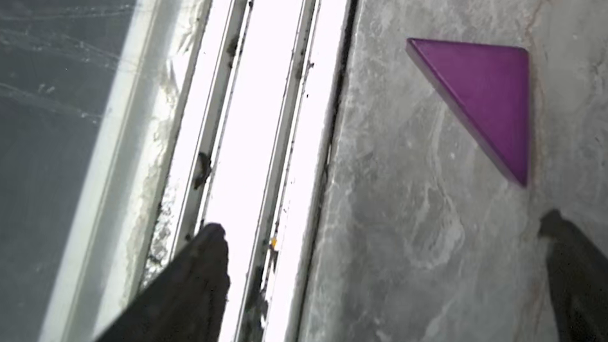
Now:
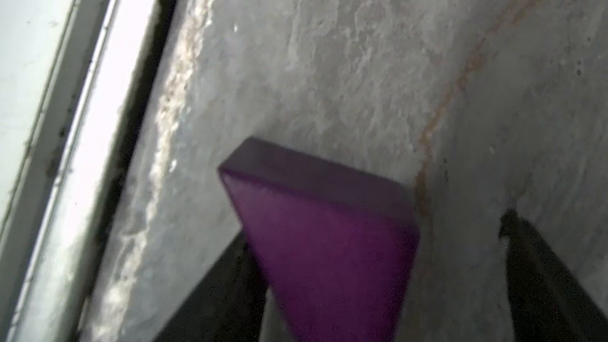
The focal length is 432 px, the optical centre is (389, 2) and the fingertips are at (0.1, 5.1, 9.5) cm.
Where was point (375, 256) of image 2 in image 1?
[508, 68]
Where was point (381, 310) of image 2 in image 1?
[518, 98]
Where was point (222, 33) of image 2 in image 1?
out of view
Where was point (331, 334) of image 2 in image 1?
[490, 111]
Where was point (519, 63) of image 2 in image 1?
out of view
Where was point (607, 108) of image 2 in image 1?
out of view
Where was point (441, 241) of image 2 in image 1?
[548, 97]
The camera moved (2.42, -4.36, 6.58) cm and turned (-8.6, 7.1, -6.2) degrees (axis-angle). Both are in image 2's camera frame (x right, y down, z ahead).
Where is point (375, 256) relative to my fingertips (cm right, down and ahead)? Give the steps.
Match in image 1: (508, 68)
Lens distortion: small
Corrected for the turn = (508, 68) rotated by (8.6, -7.1, 6.2) degrees = (447, 11)
Parallax in y = 11 - 256 = -245 px
Pixels from centre = 11 - 2 = 9 px
Depth = (focal length * move down - pixels from centre * move ahead) / parallax = (432 * (-4.36) - 9 * 6.58) / (-245) = (-1883.52 - 59.22) / (-245) = -1942.74 / (-245) = 7.9 cm
Right of the camera ~ -0.3 cm
Down from the camera ~ 4.3 cm
From the fingertips = (right, down, depth) - fingertips = (-0.3, 4.3, 7.9) - (0.1, 5.1, 9.5) = (-0.4, -0.8, -1.6) cm
Is that point where the fingertips would close? maybe
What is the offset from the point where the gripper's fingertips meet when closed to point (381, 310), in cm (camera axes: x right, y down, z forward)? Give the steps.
Match in image 1: (518, 98)
Lens distortion: small
Corrected for the turn = (518, 98) rotated by (8.6, -7.1, 6.2) degrees = (452, 40)
Parallax in y = 40 - 310 = -270 px
Pixels from centre = 40 - 2 = 38 px
Depth = (focal length * move down - pixels from centre * move ahead) / parallax = (432 * (-4.36) - 38 * 6.58) / (-270) = (-1883.52 - 250.04) / (-270) = -2133.56 / (-270) = 7.9 cm
Right of the camera ~ -0.1 cm
Down from the camera ~ 5.3 cm
From the fingertips = (right, down, depth) - fingertips = (-0.1, 5.3, 7.9) - (0.1, 5.1, 9.5) = (-0.2, 0.2, -1.6) cm
Is that point where the fingertips would close? yes
